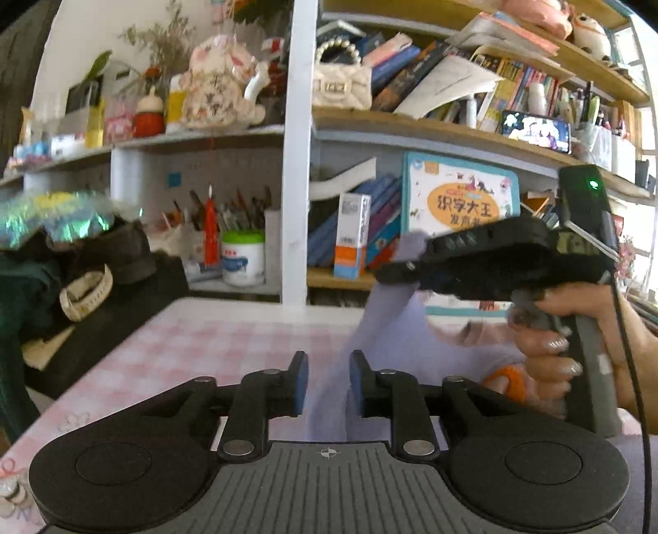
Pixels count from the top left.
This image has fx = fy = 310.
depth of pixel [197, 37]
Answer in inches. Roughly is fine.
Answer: 19 inches
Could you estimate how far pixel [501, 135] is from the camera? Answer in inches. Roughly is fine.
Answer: 17 inches
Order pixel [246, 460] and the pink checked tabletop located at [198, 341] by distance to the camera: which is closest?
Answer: Pixel [246, 460]
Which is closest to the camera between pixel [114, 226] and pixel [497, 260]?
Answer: Pixel [497, 260]
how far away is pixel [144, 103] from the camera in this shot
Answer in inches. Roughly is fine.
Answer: 18 inches
